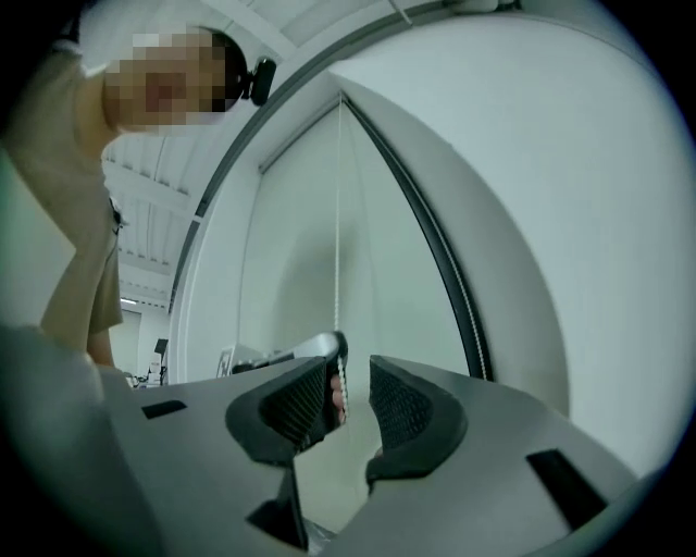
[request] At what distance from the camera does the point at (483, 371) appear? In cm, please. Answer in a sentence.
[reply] In this image, the depth of the point at (483, 371) is roughly 17.2 cm.
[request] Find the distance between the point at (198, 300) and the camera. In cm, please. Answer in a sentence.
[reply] Along the camera's viewing axis, the point at (198, 300) is 50.9 cm out.
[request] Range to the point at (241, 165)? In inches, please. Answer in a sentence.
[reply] In this image, the depth of the point at (241, 165) is roughly 35.0 in.
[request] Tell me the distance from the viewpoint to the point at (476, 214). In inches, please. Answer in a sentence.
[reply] The estimated depth of the point at (476, 214) from the camera is 9.1 in.
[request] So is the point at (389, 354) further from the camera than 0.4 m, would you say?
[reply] No.
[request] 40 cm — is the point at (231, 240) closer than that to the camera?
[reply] No.
